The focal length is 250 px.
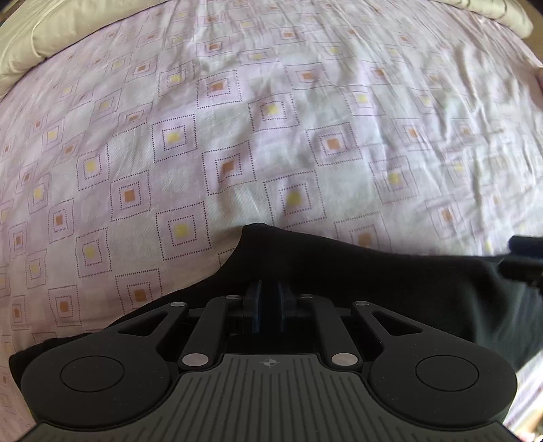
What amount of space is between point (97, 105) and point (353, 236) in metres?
0.305

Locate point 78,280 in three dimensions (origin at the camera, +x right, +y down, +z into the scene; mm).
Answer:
(-172, 46, 170)

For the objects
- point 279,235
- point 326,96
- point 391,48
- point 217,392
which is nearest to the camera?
point 217,392

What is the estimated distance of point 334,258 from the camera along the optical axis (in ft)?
0.496

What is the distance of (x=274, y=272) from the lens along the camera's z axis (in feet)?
0.481

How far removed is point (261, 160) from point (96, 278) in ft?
0.562

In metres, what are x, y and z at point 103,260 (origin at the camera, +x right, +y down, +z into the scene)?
(-0.141, 0.027, 0.175)

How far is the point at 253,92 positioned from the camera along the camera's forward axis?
212mm

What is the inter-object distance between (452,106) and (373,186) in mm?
180

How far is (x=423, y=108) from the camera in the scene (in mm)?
219

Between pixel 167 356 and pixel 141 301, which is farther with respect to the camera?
pixel 141 301

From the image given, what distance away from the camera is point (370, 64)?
231mm

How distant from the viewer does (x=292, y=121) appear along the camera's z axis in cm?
20.6

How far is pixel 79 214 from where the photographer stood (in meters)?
0.183

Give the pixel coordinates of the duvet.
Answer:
(68, 33)

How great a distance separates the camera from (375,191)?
0.194m

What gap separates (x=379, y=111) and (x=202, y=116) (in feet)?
0.556

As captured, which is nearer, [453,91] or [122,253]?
[122,253]
